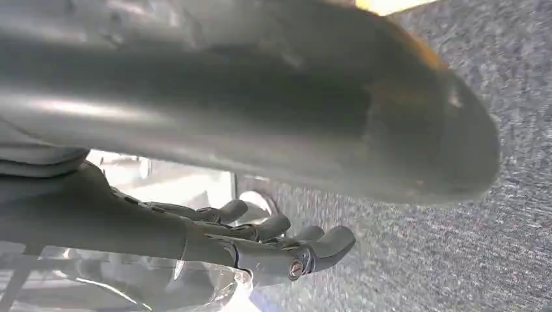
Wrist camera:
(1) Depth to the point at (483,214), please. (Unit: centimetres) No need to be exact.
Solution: 54 centimetres from the camera.
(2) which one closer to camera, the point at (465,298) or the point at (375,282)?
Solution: That's the point at (465,298).
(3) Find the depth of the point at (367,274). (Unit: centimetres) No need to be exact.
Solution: Depth: 81 centimetres.
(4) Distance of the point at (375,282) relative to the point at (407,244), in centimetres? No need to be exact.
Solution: Roughly 18 centimetres in a straight line.
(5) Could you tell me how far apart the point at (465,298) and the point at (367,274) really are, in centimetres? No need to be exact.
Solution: Roughly 26 centimetres.
